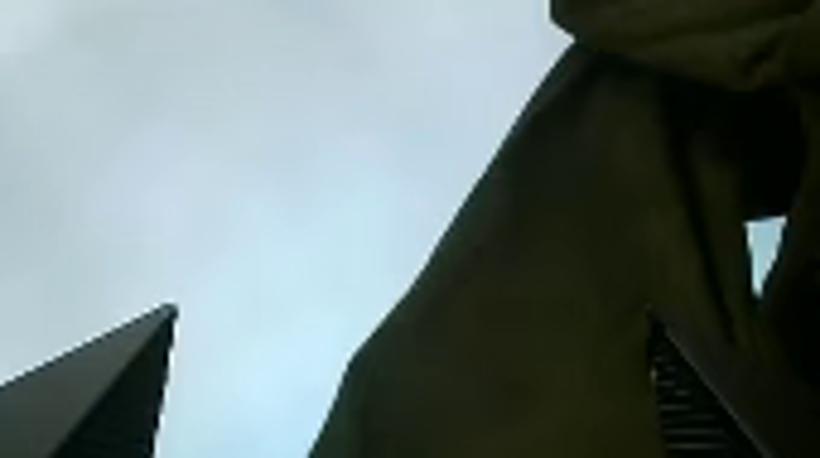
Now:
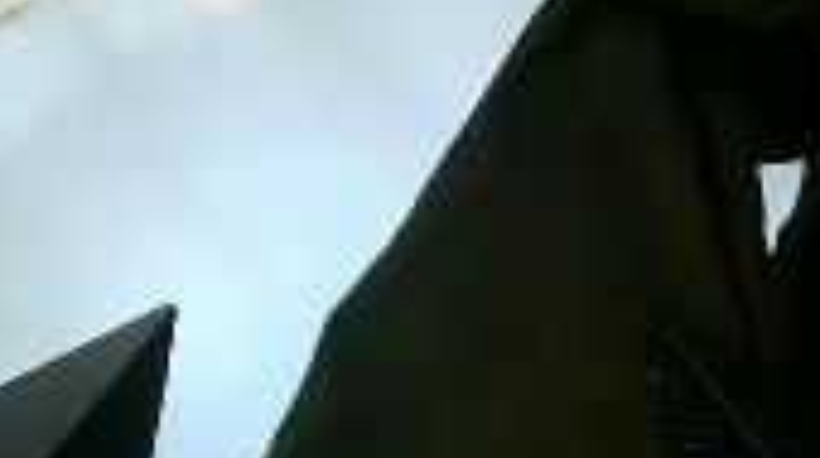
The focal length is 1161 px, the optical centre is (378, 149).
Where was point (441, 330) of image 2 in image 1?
[456, 369]
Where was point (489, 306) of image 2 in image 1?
[500, 347]
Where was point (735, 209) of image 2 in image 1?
[725, 259]
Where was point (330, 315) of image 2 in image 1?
[354, 356]
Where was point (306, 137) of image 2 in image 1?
[334, 196]
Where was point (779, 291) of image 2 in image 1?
[767, 335]
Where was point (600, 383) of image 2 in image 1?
[601, 417]
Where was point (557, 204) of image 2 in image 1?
[562, 255]
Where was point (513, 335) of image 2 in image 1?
[522, 373]
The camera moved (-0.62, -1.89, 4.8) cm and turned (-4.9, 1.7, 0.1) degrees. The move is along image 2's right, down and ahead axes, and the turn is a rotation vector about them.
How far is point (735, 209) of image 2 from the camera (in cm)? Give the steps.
Match in image 1: (725, 259)
Lens distortion: small
Without the rotation = (725, 259) rotated by (4.9, -1.7, -0.1) degrees = (686, 158)
Disparity in y = 158 − 209 = -51 px
Pixels from centre = 158 − 149 = 9 px
Depth = (focal length × move down − pixels from centre × move ahead) ÷ disparity = (1161 × (-1.89) − 9 × 4.8) ÷ (-51) = (-2194.29 − 43.2) ÷ (-51) = -2237.49 ÷ (-51) = 43.9 cm
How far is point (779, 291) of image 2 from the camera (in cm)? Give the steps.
Match in image 1: (767, 335)
Lens distortion: small
Without the rotation = (767, 335) rotated by (4.9, -1.7, -0.1) degrees = (726, 232)
Disparity in y = 232 − 291 = -59 px
Pixels from centre = 232 − 149 = 83 px
Depth = (focal length × move down − pixels from centre × move ahead) ÷ disparity = (1161 × (-1.89) − 83 × 4.8) ÷ (-59) = (-2194.29 − 398.4) ÷ (-59) = -2592.69 ÷ (-59) = 43.9 cm
